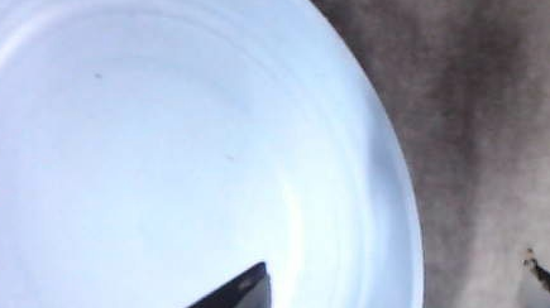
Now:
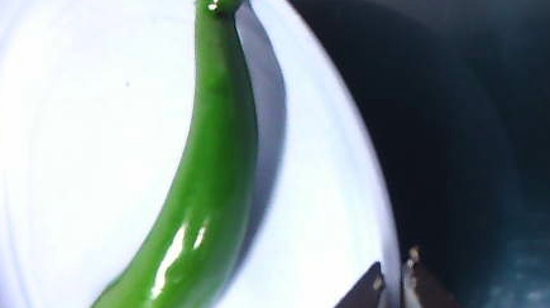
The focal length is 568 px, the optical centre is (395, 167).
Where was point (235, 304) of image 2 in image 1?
out of view
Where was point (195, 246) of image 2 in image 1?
out of view
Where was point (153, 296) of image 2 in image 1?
out of view
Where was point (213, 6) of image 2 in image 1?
out of view
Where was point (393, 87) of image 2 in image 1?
out of view
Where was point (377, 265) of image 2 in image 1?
on the gripper
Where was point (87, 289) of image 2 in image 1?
out of view
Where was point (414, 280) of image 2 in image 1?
on the gripper
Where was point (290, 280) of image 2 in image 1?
out of view
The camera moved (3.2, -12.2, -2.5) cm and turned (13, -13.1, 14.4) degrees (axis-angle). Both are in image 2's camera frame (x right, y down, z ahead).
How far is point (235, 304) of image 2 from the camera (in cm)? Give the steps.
Match in image 1: out of view, so can't triangulate
Depth ~ 16.8 cm
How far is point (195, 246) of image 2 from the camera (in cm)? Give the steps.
Match in image 1: out of view, so can't triangulate
Depth ~ 14.9 cm
